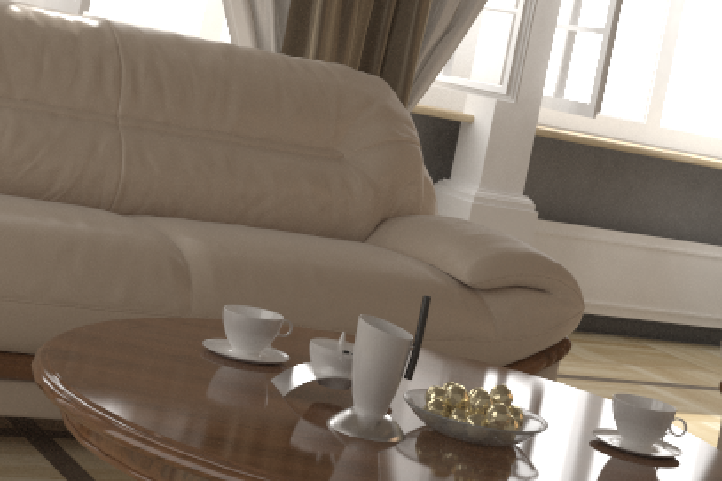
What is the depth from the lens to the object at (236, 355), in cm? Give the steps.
Edges: (203, 346), (289, 359)
Physical size across the line of sight ≈ 14.8 cm
Size in pixels = √((289 - 203)² + (359 - 346)²) = 87 px
Focal length ≈ 1570 px
Depth = focal length × physical size / size in pixels = 1570 × 14.8 / 87 = 267.1 cm
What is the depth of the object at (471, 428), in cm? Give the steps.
Edges: (405, 398), (547, 428)
Physical size across the line of sight ≈ 22.3 cm
Size in pixels = √((547 - 405)² + (428 - 398)²) = 145 px
Depth = focal length × physical size / size in pixels = 1570 × 22.3 / 145 = 241.5 cm
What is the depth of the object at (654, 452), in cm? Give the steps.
Edges: (591, 437), (678, 457)
Physical size across the line of sight ≈ 14.5 cm
Size in pixels = √((678 - 591)² + (457 - 437)²) = 89 px
Depth = focal length × physical size / size in pixels = 1570 × 14.5 / 89 = 255.8 cm
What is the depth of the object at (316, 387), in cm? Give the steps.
Edges: (271, 384), (351, 384)
Physical size across the line of sight ≈ 12.6 cm
Size in pixels = 351 - 271 = 80 px
Depth = focal length × physical size / size in pixels = 1570 × 12.6 / 80 = 247.3 cm
